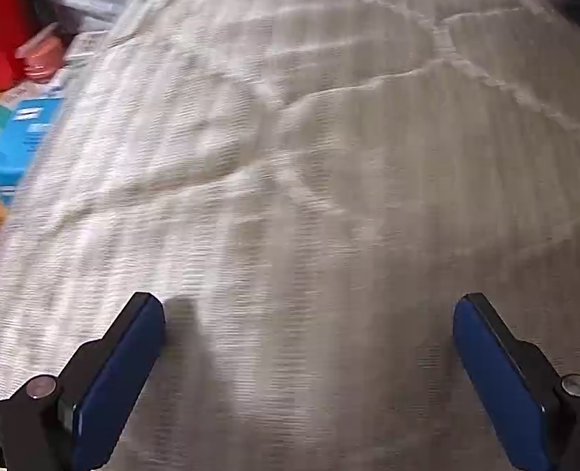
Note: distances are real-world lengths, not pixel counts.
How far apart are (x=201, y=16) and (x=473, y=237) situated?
0.166 m

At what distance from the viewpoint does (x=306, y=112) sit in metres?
0.163

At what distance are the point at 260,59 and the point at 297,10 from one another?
45 mm

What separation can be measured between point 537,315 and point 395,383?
5.3cm

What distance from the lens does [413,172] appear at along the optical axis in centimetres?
15.0

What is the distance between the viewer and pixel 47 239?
13.3 cm

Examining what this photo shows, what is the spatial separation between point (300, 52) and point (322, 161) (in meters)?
0.064

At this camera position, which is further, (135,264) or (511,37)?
(511,37)

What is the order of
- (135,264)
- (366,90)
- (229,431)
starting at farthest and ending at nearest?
(366,90), (135,264), (229,431)

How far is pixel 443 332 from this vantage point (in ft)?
0.398

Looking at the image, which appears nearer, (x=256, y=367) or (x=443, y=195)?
(x=256, y=367)

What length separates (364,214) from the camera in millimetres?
141

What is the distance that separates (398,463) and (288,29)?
18.5 cm

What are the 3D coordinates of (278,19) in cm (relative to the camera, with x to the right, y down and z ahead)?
(-0.7, -10.6, 19.4)

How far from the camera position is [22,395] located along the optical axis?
2.76 inches

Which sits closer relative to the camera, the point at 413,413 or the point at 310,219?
the point at 413,413

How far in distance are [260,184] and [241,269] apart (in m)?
0.032

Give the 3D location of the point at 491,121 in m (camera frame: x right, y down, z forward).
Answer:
(0.085, -0.047, 0.164)

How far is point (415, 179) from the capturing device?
5.84 inches

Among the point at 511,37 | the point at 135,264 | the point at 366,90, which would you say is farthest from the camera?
the point at 511,37

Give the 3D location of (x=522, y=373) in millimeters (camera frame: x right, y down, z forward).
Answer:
(47, 30, 77)

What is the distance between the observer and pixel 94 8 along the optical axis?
392 mm

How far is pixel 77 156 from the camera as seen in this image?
5.94 inches
